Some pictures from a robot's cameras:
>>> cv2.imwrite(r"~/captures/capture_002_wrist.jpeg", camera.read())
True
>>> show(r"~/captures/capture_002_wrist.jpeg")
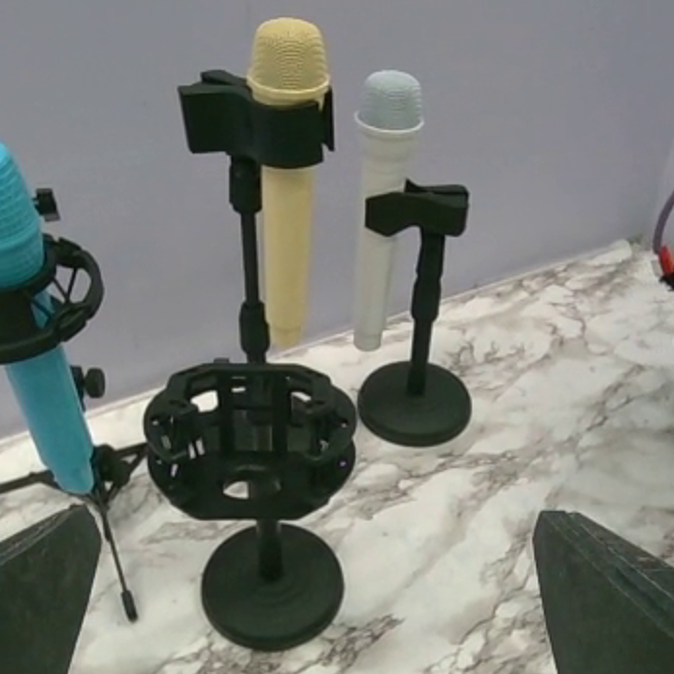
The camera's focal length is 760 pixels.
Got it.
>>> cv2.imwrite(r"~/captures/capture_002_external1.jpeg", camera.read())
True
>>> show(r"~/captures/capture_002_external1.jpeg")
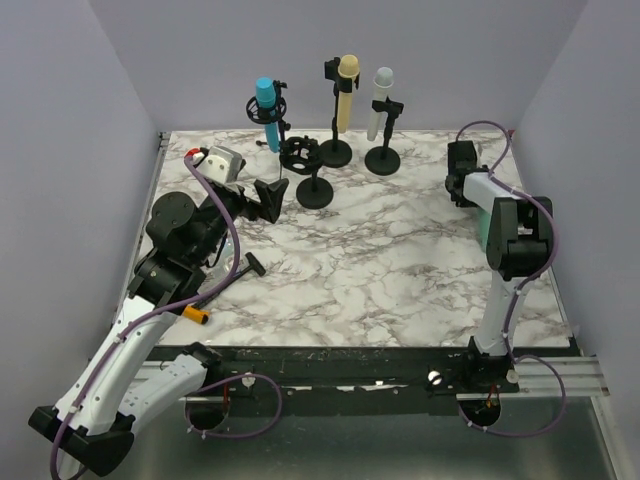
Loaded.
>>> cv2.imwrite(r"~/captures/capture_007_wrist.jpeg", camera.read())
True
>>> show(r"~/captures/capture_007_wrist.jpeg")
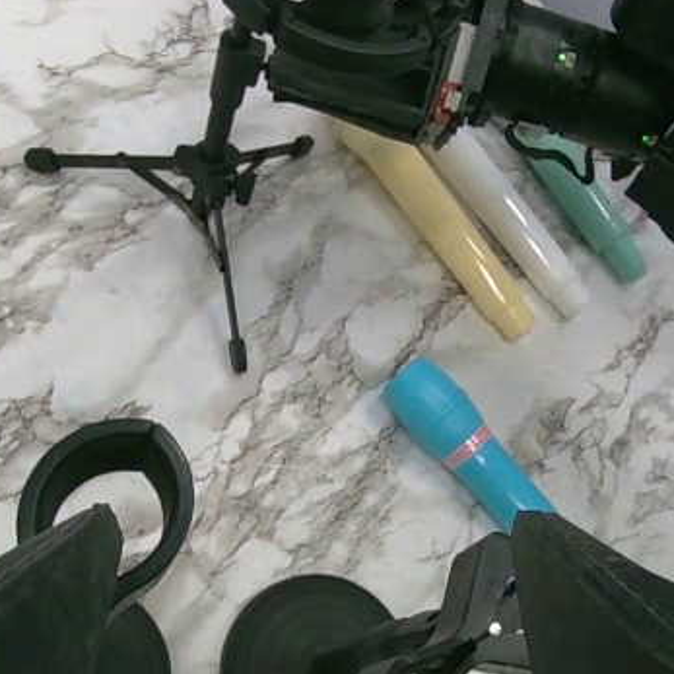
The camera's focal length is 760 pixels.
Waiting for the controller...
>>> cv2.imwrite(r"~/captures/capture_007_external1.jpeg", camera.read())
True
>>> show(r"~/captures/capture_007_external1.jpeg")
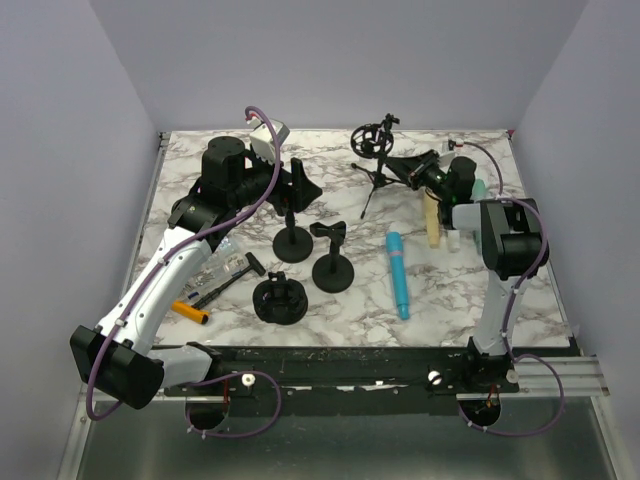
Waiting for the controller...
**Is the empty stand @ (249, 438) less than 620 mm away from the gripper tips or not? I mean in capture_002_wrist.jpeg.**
Yes

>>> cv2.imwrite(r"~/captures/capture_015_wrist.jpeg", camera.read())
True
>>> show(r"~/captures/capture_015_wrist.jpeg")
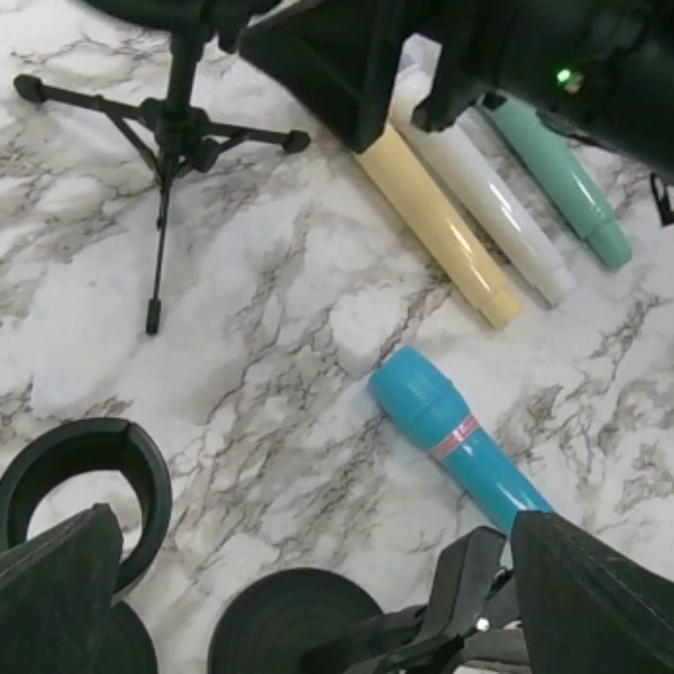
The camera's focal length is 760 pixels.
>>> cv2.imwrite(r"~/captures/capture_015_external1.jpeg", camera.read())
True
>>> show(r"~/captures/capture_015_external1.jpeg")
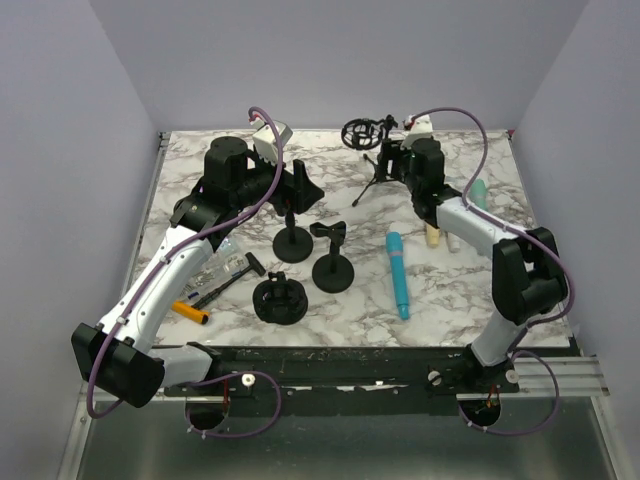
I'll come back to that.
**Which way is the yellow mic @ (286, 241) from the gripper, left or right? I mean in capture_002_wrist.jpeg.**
Left, judging by the image.

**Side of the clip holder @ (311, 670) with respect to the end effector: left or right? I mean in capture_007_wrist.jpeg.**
Confirmed: left.

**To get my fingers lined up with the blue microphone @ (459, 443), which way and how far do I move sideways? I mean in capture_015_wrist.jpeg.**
I'd say 73 mm to the right.

